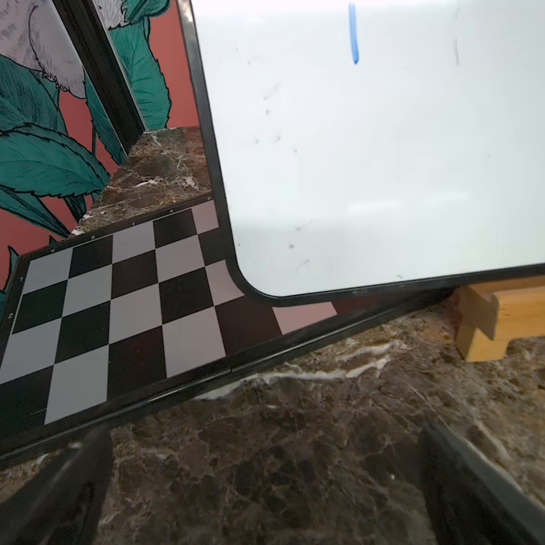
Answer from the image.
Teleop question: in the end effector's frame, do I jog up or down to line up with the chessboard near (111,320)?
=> Shift down.
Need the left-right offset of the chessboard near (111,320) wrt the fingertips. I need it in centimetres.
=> I'd say 9.0 cm left.
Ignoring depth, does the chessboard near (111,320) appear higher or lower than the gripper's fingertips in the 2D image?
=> The chessboard near (111,320) is higher in the 2D image.
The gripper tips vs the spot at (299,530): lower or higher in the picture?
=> In the picture, the gripper tips appear higher than the spot at (299,530).
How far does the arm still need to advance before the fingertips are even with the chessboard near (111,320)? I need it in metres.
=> Something like 0.092 m.
